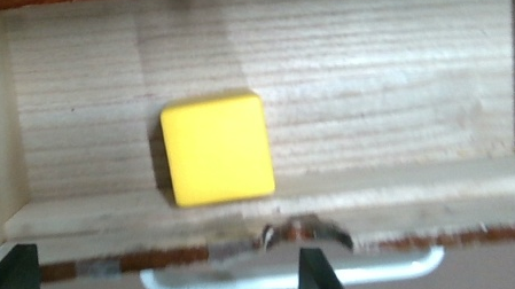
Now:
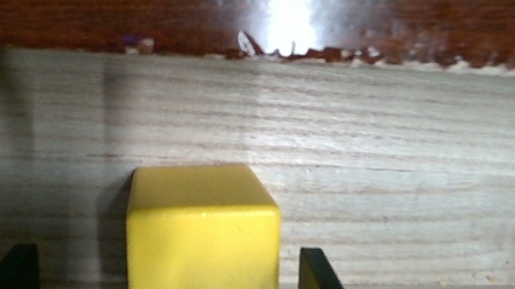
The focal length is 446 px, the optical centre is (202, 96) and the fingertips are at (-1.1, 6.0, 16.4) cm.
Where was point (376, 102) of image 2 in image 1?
[337, 27]
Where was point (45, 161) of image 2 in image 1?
[107, 105]
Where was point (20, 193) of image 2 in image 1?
[93, 130]
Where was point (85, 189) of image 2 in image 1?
[136, 121]
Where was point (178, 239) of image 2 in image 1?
[195, 124]
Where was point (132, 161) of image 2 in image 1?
[166, 96]
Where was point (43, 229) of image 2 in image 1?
[112, 154]
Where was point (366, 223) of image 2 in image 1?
[347, 120]
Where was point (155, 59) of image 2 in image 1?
[170, 21]
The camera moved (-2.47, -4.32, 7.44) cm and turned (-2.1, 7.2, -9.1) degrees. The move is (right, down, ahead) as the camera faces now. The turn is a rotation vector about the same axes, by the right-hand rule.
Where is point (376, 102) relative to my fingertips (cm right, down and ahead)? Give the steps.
In image 1: (337, 27)
Lens distortion: small
With the camera's turn undone = (337, 27) rotated by (2.1, -7.2, 9.1) degrees = (289, 30)
Parallax in x = 289 - 376 = -87 px
Pixels from centre = 289 - 202 = 87 px
Depth = (focal length * move right - pixels from centre * move ahead) / parallax = (446 * (-2.47) - 87 * 7.44) / (-87) = (-1101.62 - 647.28) / (-87) = -1748.9 / (-87) = 20.1 cm
Right of the camera = (x - centre x) * depth / focal length = (376 - 202) * 20.1 / 446 = 7.8 cm
Down from the camera = (y - centre y) * depth / focal length = (102 - 96) * 20.1 / 446 = 0.3 cm
From the fingertips = (right, down, depth) - fingertips = (7.8, 0.3, 20.1) - (-1.1, 6.0, 16.4) = (8.9, -5.7, 3.7) cm
Would the fingertips close on that exact spot? no
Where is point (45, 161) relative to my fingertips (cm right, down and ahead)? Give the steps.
In image 1: (107, 105)
Lens distortion: small
With the camera's turn undone = (107, 105) rotated by (2.1, -7.2, 9.1) degrees = (48, 68)
Parallax in y = 68 - 161 = -93 px
Pixels from centre = 68 - 96 = -28 px
Depth = (focal length * move down - pixels from centre * move ahead) / parallax = (446 * (-4.32) - (-28) * 7.44) / (-93) = (-1926.72 - (-208.32)) / (-93) = -1718.4 / (-93) = 18.5 cm
Right of the camera = (x - centre x) * depth / focal length = (45 - 202) * 18.5 / 446 = -6.5 cm
Down from the camera = (y - centre y) * depth / focal length = (161 - 96) * 18.5 / 446 = 2.7 cm
From the fingertips = (right, down, depth) - fingertips = (-6.5, 2.7, 18.5) - (-1.1, 6.0, 16.4) = (-5.4, -3.3, 2.1) cm
Would the fingertips close on that exact spot? no
